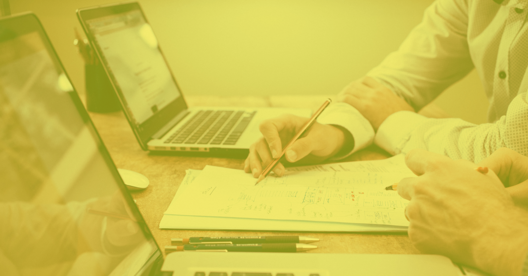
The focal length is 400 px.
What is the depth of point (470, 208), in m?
0.343
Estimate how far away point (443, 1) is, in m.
0.701
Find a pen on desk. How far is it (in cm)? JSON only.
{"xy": [243, 247], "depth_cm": 35.0}
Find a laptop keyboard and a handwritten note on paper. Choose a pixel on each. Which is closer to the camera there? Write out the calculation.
Laptop keyboard: at (213, 128), depth ≈ 61.3 cm
Handwritten note on paper: at (294, 197), depth ≈ 42.5 cm
Compare the depths: 42.5 < 61.3
Answer: handwritten note on paper
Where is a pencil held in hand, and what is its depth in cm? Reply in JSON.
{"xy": [293, 140], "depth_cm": 49.4}
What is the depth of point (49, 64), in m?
0.303
